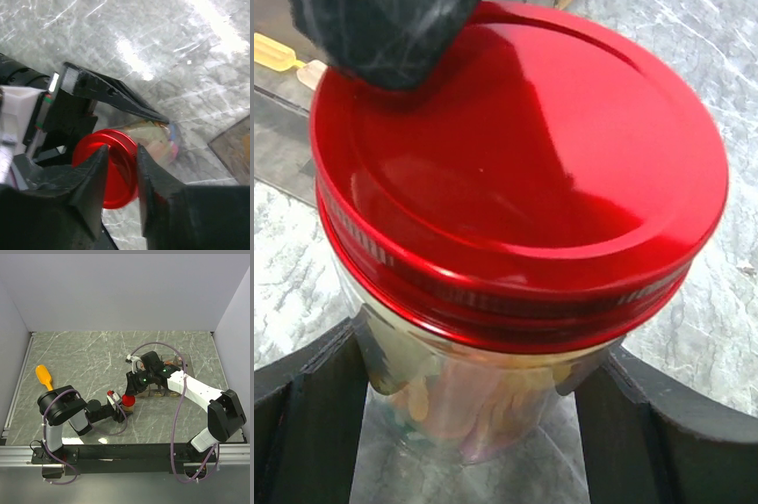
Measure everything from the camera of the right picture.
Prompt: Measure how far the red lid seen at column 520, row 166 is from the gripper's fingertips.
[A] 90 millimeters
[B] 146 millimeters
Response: A

